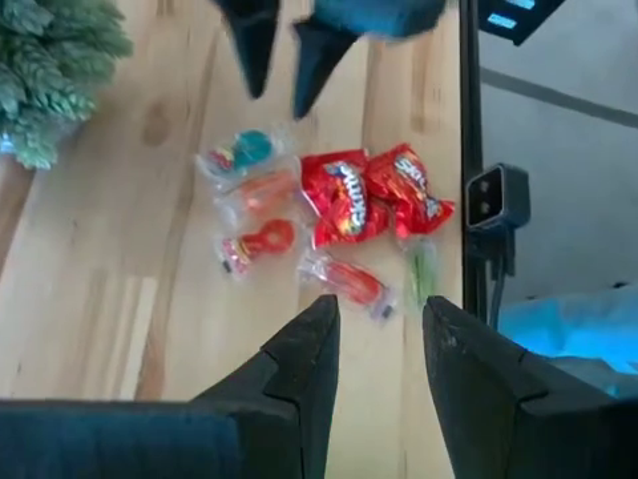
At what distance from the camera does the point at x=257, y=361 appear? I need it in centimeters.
Approximately 7.0 cm.

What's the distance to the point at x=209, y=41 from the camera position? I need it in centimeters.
I'd estimate 35.1 cm.

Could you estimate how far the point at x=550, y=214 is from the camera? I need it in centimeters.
The camera is 141.8 cm from the point at x=550, y=214.

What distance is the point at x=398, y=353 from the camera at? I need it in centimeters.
It's about 31.6 cm away.

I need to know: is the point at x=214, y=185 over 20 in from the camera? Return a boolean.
false

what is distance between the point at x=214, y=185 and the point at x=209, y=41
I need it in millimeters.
Close to 125 mm.

